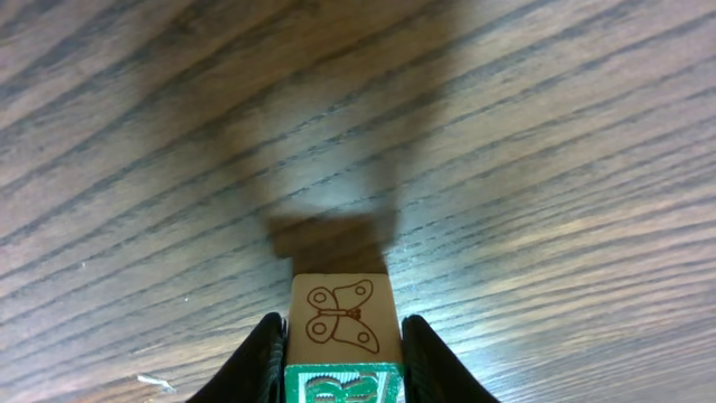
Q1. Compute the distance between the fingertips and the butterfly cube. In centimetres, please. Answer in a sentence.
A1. The gap from the gripper tips to the butterfly cube is around 1.0 cm.

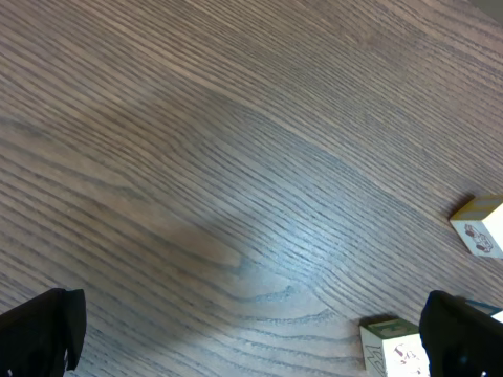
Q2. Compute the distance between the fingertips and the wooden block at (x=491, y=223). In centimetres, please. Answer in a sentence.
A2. The gap from the gripper tips to the wooden block at (x=491, y=223) is around 19.7 cm.

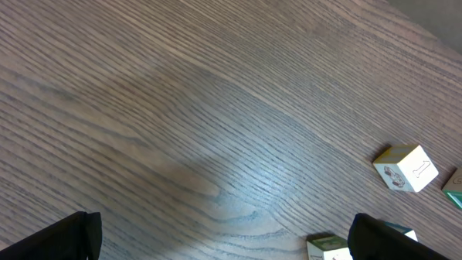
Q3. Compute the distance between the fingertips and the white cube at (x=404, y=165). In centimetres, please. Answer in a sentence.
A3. The gap from the gripper tips to the white cube at (x=404, y=165) is around 19.9 cm.

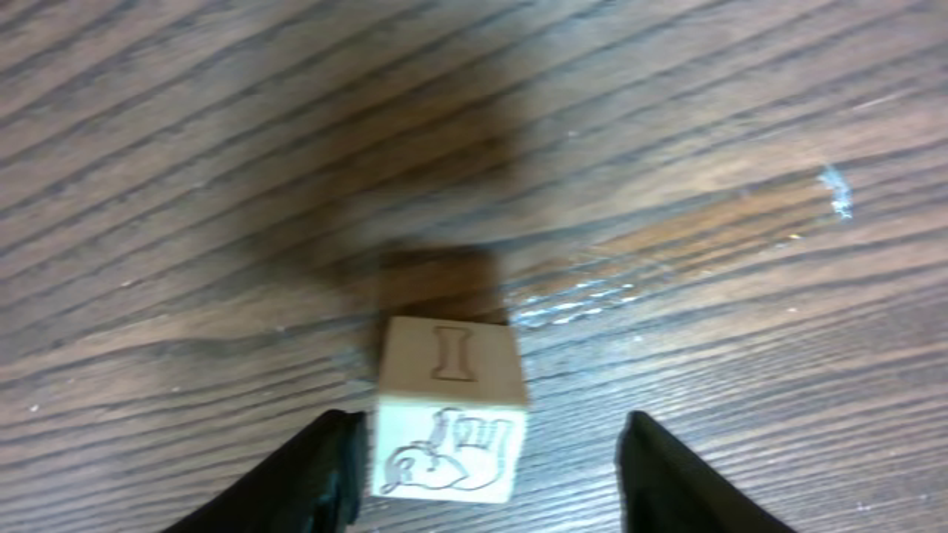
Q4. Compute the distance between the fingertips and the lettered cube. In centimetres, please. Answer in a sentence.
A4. The gap from the gripper tips to the lettered cube is around 1.0 cm.

